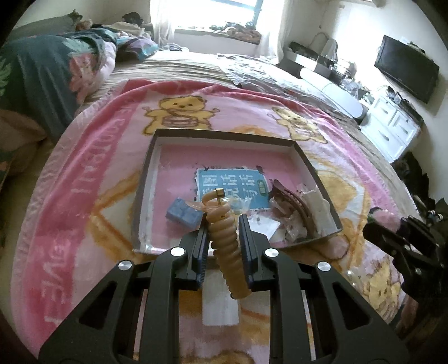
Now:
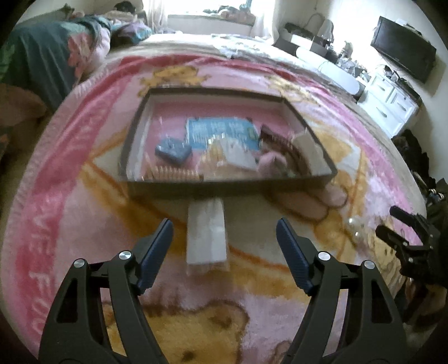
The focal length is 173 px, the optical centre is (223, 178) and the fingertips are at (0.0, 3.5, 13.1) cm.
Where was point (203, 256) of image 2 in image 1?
[217, 319]
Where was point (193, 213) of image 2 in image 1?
[207, 280]
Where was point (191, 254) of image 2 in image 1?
[206, 317]
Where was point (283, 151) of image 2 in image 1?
[292, 209]
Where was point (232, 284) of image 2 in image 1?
[241, 338]
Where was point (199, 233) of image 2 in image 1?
[214, 300]
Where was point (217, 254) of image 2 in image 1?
[229, 319]
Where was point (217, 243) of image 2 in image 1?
[230, 309]
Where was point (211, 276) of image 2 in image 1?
[224, 332]
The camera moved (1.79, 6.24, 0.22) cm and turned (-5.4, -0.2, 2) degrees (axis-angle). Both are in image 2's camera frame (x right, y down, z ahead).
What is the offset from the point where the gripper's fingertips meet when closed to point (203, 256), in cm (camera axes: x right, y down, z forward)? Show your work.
Match in image 1: (217, 319)
Lens distortion: too large to triangulate
Depth by eye: about 14.3 cm
Right of the camera: about -1.8 cm
Down from the camera: about 6.9 cm
From the fingertips = (right, down, depth) - fingertips = (-1.8, 6.9, 14.3) - (0.0, 3.5, 13.1) = (-1.8, 3.4, 1.2) cm
Would closing now pinch that exact spot? no
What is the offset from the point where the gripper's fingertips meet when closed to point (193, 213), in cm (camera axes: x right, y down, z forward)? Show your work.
Match in image 1: (207, 280)
Lens distortion: too large to triangulate
Depth by eye: about 17.9 cm
Right of the camera = (x - centre x) * depth / focal length = (193 - 223) * 17.9 / 173 = -3.1 cm
Down from the camera = (y - centre y) * depth / focal length = (213 - 178) * 17.9 / 173 = 3.6 cm
From the fingertips = (right, down, depth) - fingertips = (-3.1, 3.6, 17.9) - (0.0, 3.5, 13.1) = (-3.1, 0.1, 4.8) cm
Would closing now pinch that exact spot? no
